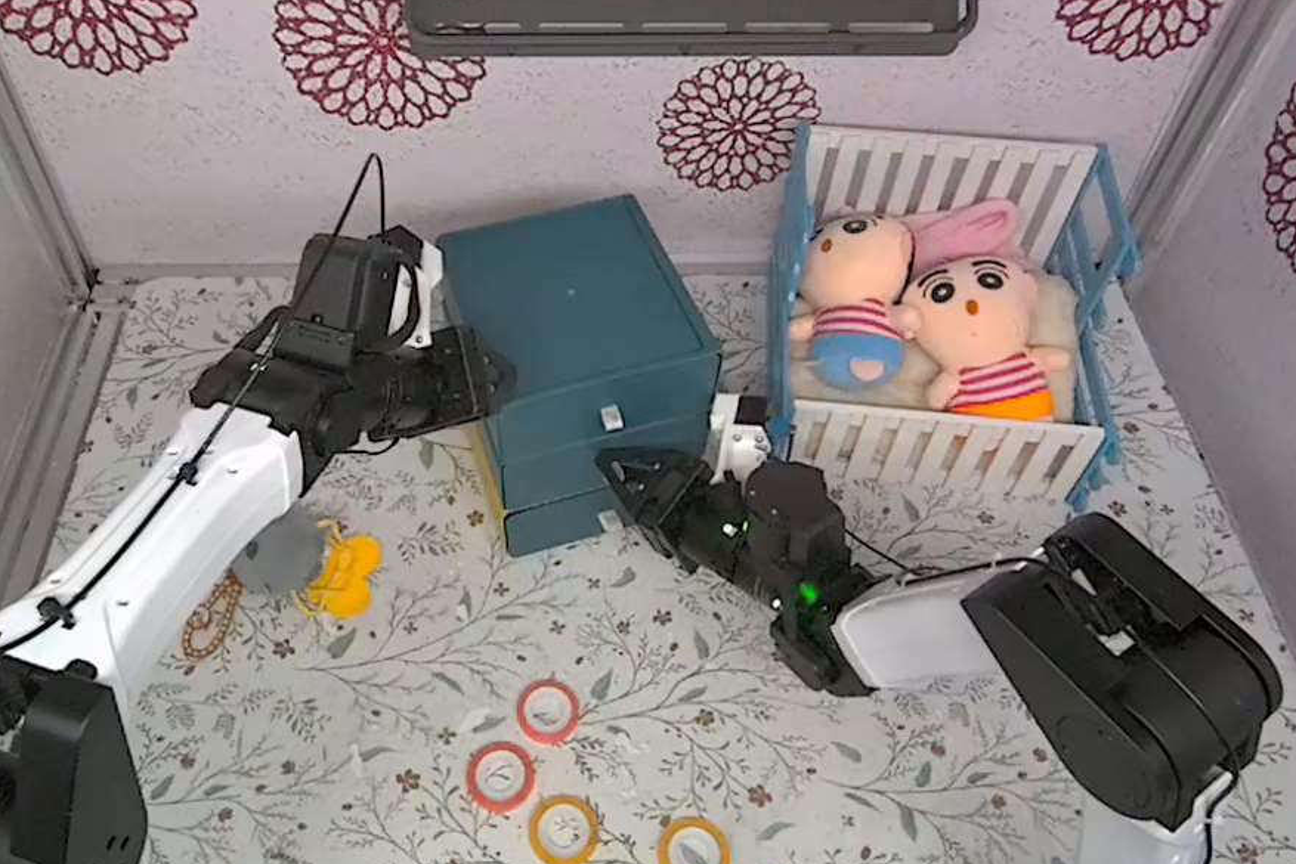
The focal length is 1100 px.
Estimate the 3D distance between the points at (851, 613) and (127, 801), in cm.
45.3
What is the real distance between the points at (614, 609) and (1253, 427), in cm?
65.7
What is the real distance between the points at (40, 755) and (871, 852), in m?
0.646
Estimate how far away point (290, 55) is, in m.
1.076
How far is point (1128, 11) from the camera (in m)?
1.056
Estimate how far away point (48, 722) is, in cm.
43.5
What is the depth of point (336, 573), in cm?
99.5
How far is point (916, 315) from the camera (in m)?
1.016
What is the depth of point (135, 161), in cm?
116.2
